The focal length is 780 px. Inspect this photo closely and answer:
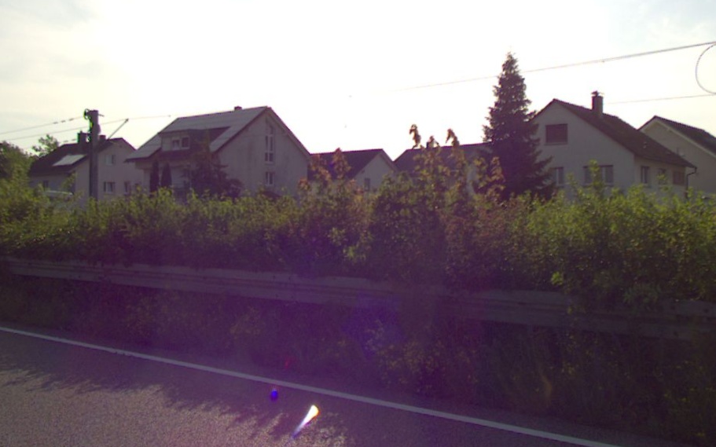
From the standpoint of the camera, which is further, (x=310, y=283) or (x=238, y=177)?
(x=238, y=177)

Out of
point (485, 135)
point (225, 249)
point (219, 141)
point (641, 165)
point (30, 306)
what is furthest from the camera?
point (219, 141)

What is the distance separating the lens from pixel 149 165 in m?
65.8

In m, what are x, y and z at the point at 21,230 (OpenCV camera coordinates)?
(-5.21, 0.11, 11.88)

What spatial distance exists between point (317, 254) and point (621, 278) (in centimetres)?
332

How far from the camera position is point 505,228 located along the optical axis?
22.6 ft

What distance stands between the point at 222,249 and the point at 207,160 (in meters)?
48.2

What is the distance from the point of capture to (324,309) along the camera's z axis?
27.6 ft

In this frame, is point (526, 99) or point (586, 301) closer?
point (586, 301)

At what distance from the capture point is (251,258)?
8.48 m

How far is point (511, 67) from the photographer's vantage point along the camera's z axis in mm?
42769

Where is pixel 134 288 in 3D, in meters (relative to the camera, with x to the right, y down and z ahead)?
(-2.94, 0.83, 10.17)

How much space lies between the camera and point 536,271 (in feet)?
21.2

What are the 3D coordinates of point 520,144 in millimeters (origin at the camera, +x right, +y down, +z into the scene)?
(8670, -4147, 42473)

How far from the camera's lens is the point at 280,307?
8.42 meters

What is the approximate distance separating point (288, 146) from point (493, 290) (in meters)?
61.1

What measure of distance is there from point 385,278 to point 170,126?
6628cm

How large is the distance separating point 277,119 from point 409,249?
193ft

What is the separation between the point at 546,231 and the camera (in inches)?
272

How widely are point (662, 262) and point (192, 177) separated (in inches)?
2012

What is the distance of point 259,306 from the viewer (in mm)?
8440

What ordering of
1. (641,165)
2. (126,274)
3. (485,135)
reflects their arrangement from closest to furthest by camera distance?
1. (126,274)
2. (485,135)
3. (641,165)
